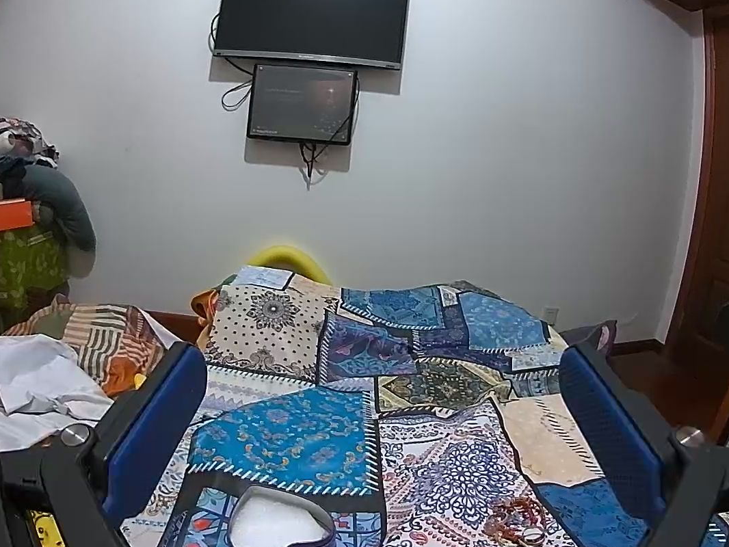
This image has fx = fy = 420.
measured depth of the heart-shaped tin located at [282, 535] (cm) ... 30
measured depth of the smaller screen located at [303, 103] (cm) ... 150
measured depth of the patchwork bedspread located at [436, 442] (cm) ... 48
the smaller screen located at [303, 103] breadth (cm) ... 40
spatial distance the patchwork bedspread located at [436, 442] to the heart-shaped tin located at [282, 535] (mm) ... 239
